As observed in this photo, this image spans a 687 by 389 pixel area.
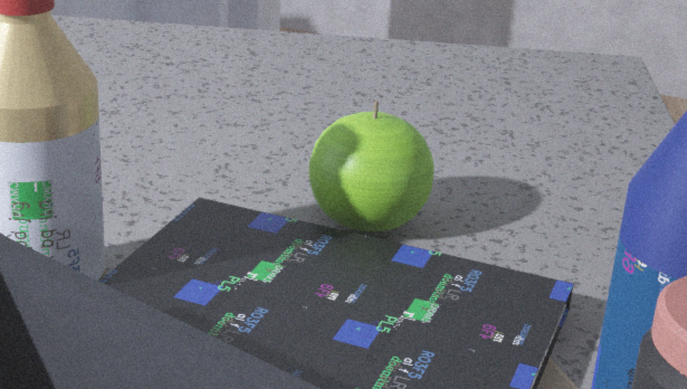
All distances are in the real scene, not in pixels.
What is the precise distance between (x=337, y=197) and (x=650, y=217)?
0.261m

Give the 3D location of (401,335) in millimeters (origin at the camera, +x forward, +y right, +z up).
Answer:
(545, 28, -67)

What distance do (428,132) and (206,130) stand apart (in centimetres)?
15.9

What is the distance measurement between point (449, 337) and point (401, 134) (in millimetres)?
145

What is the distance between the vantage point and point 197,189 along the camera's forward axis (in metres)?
0.714

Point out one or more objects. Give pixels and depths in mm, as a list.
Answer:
- bottle (31, 130): 518 mm
- book (361, 318): 557 mm

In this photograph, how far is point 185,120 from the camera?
0.815 m

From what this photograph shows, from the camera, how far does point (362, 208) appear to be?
64.3 centimetres

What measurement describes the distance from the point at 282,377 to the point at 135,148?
0.390 m

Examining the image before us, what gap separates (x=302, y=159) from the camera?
765 mm

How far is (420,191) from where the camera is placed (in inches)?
25.62

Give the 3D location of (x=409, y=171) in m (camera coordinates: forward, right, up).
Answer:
(0.641, 0.037, 0.013)

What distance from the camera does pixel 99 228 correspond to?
0.571 meters

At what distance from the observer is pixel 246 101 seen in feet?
2.806

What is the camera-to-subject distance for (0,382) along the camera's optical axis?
1.673ft
